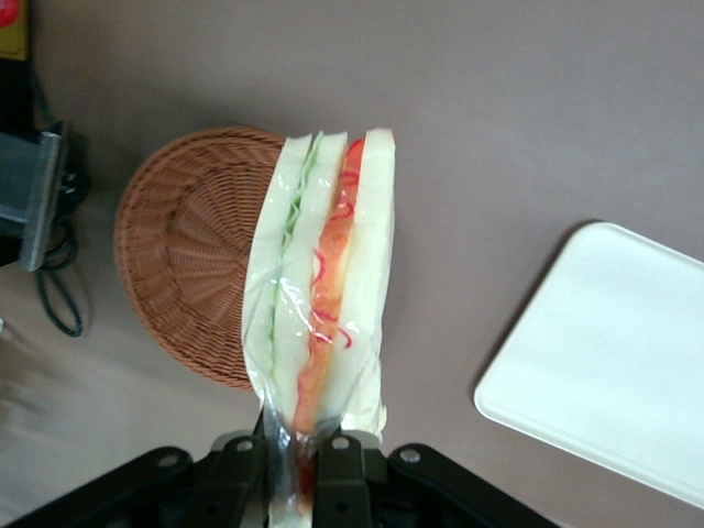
straight-line distance the sandwich at pixel column 325, row 293 to the cream-beige tray at pixel column 617, row 362:
18.5 inches.
camera range to the cream-beige tray at pixel column 617, row 362:
19.0 inches.
the sandwich at pixel column 325, row 293 vs the reddish-brown wicker basket at pixel column 193, row 265 nearer camera:
The sandwich.
